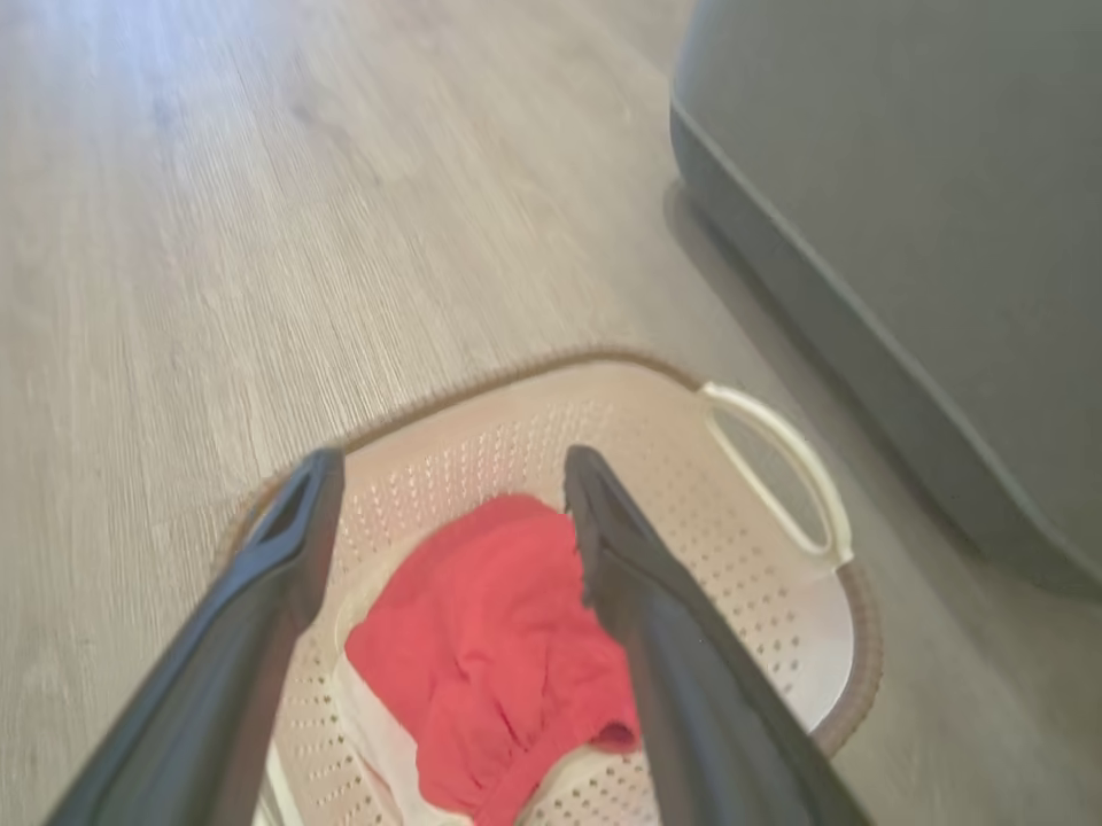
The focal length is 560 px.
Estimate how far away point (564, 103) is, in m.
0.708
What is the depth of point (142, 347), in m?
0.501
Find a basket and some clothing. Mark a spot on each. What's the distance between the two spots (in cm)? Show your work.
Basket: at (476, 445), depth ≈ 35.8 cm
Clothing: at (487, 657), depth ≈ 35.3 cm
Difference across the image ≈ 13.5 cm
Depth difference = 35.8 - 35.3 = 0.5 cm
Total distance = √(difference across the image² + depth difference²) = √(13.5² + 0.5²) = 13.5 cm
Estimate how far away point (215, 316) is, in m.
0.522
